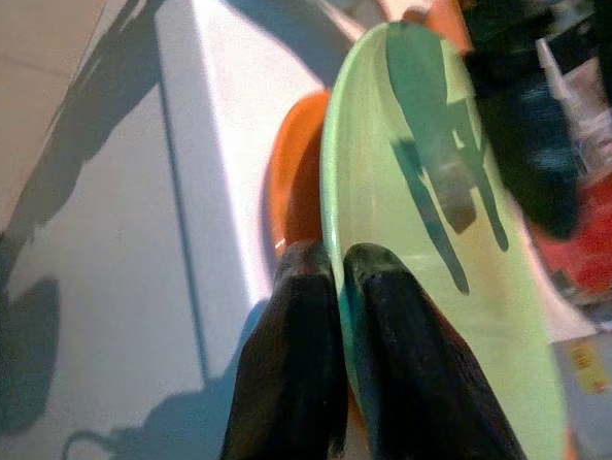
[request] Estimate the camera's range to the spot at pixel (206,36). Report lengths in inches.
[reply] Close to 6.9 inches.
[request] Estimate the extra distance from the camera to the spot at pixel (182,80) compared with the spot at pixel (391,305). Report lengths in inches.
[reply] Roughly 4.4 inches.
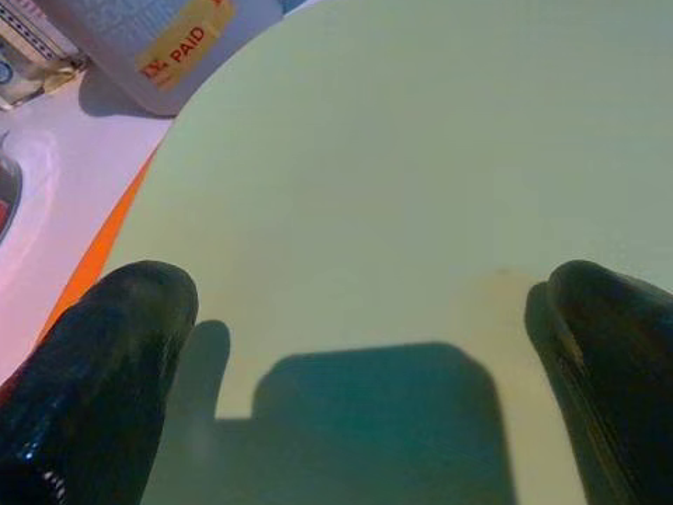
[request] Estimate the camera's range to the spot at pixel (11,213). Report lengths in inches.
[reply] Close to 10.2 inches.
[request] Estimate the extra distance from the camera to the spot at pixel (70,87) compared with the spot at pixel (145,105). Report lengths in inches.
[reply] Roughly 2.5 inches.
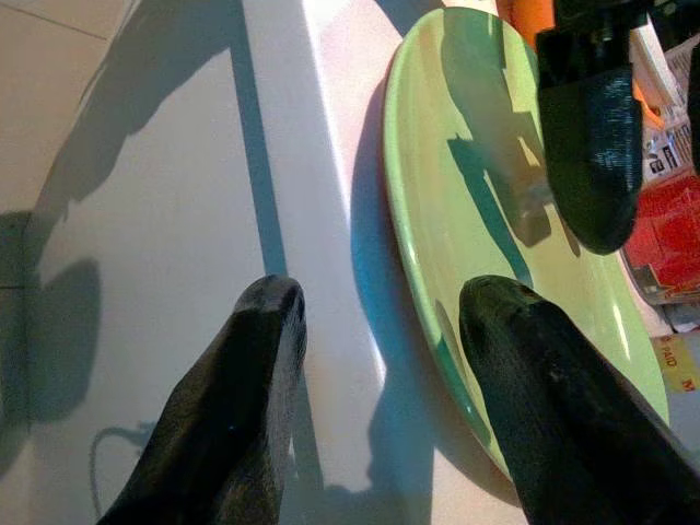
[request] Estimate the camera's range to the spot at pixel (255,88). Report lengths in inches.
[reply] Close to 6.9 inches.
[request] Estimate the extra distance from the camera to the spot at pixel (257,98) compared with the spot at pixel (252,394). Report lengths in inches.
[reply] Roughly 4.4 inches.
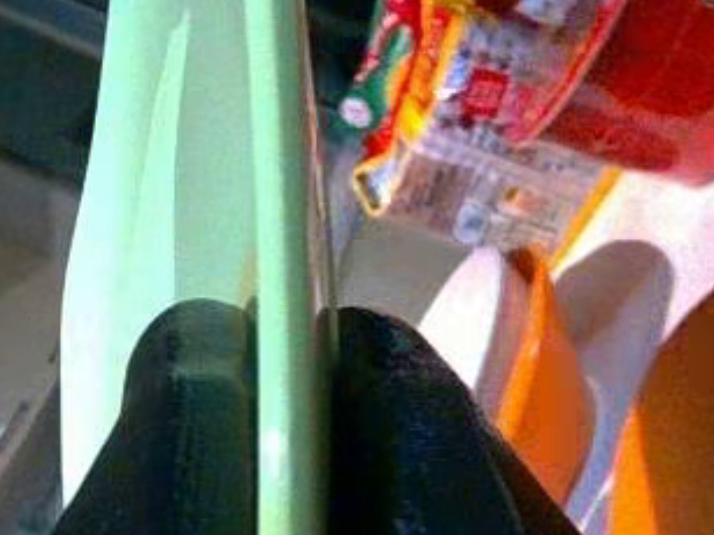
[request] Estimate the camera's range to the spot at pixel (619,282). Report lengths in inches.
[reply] Close to 19.6 inches.
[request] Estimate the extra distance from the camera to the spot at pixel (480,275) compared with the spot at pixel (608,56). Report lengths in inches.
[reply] Roughly 3.3 inches.
